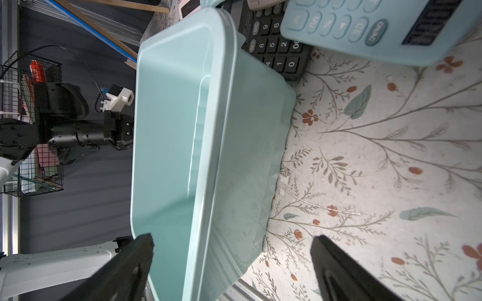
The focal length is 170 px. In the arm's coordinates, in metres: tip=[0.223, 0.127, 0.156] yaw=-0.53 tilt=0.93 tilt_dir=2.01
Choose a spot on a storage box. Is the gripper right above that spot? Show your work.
Storage box: at (224, 104)
Where the gripper would land: (330, 195)
Gap right in the picture ≈ -0.018 m
Gap up in the picture ≈ 0.078 m
Picture right, in the arm's axes = (cos(yaw), sin(yaw)) = (cos(-0.53), sin(-0.53)) = (0.863, -0.506)
Picture up, in the arm's axes = (-sin(yaw), cos(yaw)) = (0.506, 0.863)
Move = gap right × picture right + gap up × picture up = -0.018 × (0.863, -0.506) + 0.078 × (0.506, 0.863) = (0.024, 0.076) m
New position = tip + move = (0.223, 0.127) + (0.024, 0.076) = (0.247, 0.203) m
Length of the move = √(0.024² + 0.076²) = 0.080 m
Lined up (within 0.02 m)? 0.080 ≥ 0.02, so no
